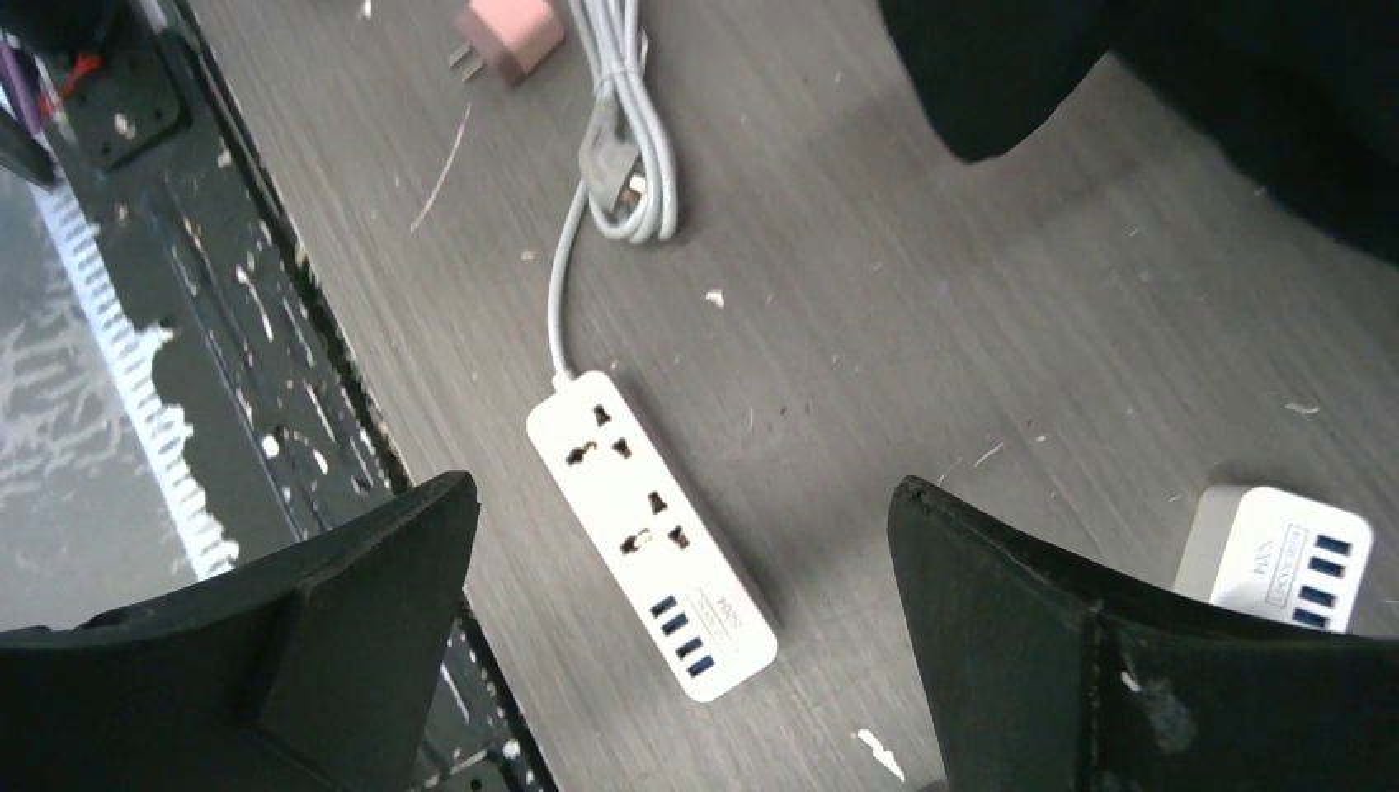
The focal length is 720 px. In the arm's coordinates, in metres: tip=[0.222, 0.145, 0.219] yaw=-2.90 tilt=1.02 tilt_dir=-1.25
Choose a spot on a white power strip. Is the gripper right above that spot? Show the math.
White power strip: pixel (701, 617)
Going straight down, the gripper lands at: (741, 500)
Offset right in the picture ≈ -0.017 m
Offset up in the picture ≈ -0.052 m
Picture right, in the arm's axes = (cos(yaw), sin(yaw)) = (cos(-2.90), sin(-2.90)) = (-0.971, -0.239)
Picture up, in the arm's axes = (-sin(yaw), cos(yaw)) = (0.239, -0.971)
Move = offset right × picture right + offset up × picture up = -0.017 × (-0.971, -0.239) + (-0.052) × (0.239, -0.971) = (0.004, 0.055) m
Target = tip + move = (0.222, 0.145) + (0.004, 0.055) = (0.226, 0.200) m
Distance to move = √(0.004² + 0.055²) = 0.055 m
Lined up (within 0.02 m)? 0.055 ≥ 0.02, so no
